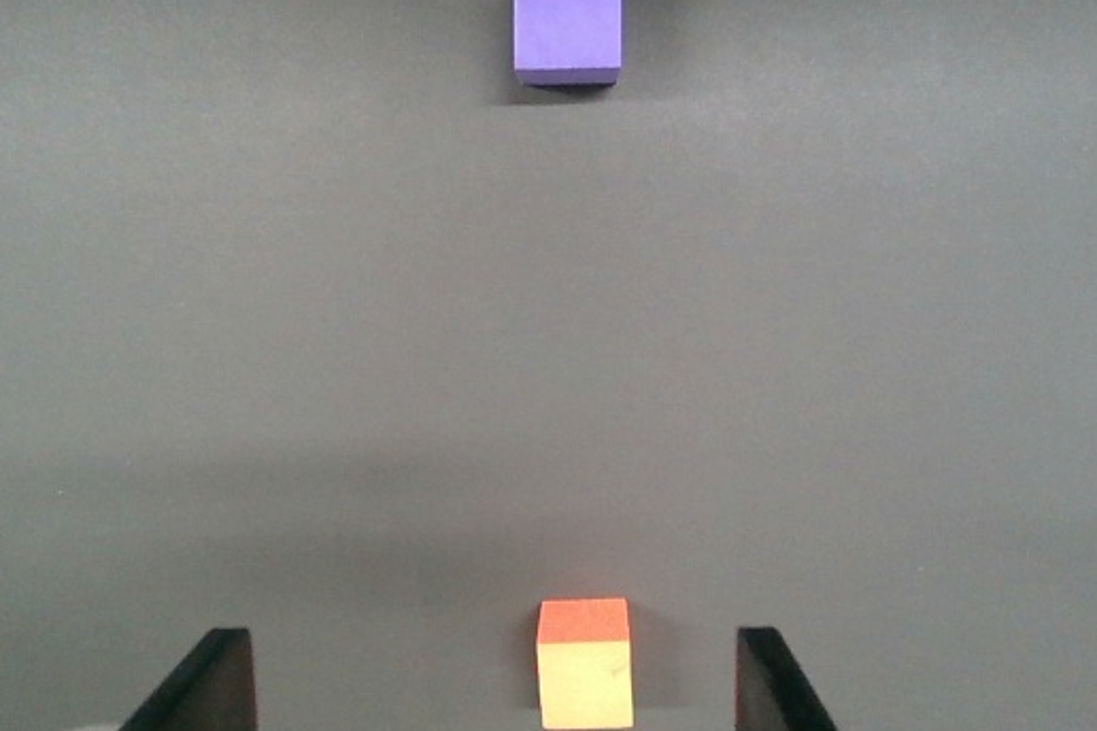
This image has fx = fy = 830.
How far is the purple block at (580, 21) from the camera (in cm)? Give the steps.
Physical size ≈ 6.0 cm
Edges: (515, 21), (621, 21)
Size in pixels = 621 - 515 = 106 px
Depth = focal length · physical size / size in pixels = 830 · 6.0 / 106 = 47.0 cm
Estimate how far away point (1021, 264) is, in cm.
52.5
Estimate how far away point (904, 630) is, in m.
0.576
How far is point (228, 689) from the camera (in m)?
0.141
